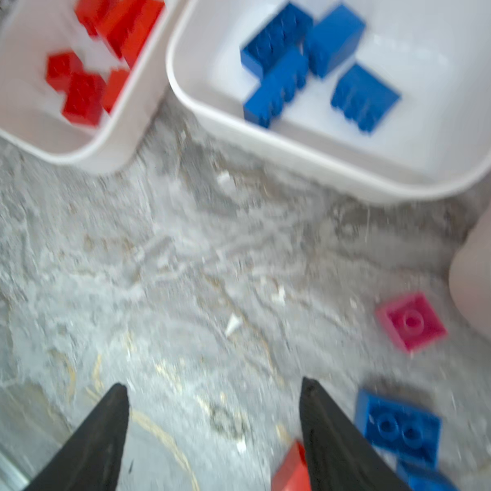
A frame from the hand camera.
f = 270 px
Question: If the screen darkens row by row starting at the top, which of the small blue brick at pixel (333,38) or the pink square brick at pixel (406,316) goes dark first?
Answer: The small blue brick

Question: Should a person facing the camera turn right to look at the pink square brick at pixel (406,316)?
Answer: No

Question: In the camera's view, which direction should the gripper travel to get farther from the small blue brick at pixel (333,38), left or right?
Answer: Left

